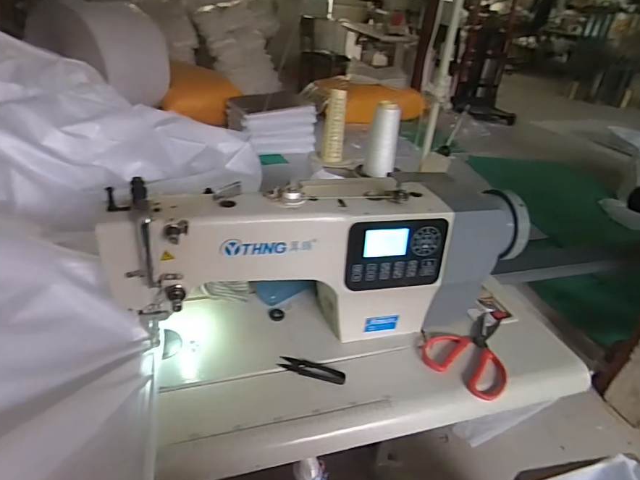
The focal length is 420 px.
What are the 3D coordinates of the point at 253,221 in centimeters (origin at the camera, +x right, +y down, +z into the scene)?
(-8.2, -2.2, 51.7)

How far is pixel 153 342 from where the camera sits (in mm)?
621

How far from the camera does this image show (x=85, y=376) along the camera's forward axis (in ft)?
1.824

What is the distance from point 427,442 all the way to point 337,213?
109.1cm

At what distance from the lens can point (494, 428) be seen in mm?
1432

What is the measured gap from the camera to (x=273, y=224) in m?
0.523

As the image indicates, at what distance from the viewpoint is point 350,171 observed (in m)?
1.027

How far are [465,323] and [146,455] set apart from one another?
1.721 ft

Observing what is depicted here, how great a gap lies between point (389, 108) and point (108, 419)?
2.532 ft

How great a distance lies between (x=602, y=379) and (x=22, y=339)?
1903 mm

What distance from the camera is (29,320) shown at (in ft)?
1.843

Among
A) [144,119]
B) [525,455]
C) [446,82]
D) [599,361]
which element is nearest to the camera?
[446,82]

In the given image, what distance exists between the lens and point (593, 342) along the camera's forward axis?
176.8 cm

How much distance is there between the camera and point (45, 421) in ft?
1.518

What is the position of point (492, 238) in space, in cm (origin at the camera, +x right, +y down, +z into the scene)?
(26.8, -0.3, 66.0)

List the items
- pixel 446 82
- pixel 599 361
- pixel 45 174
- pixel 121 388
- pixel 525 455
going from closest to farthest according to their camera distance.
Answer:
pixel 121 388
pixel 446 82
pixel 45 174
pixel 525 455
pixel 599 361

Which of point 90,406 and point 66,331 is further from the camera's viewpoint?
point 66,331

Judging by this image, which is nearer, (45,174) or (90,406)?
(90,406)

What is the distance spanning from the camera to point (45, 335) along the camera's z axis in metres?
0.560

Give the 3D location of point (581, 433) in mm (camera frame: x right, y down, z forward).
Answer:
(902, 666, 1482)

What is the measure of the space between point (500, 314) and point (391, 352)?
0.828 feet

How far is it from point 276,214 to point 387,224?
151 mm
